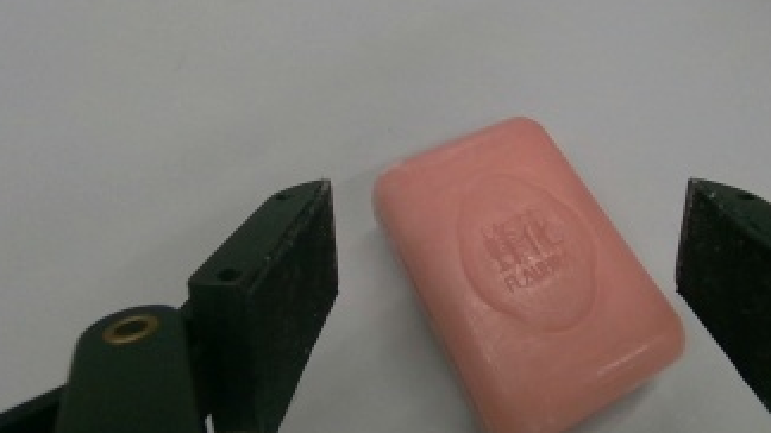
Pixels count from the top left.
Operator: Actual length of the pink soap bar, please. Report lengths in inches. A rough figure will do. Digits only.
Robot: 3
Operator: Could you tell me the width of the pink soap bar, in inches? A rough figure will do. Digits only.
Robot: 2
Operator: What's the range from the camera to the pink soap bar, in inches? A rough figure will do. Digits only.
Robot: 5
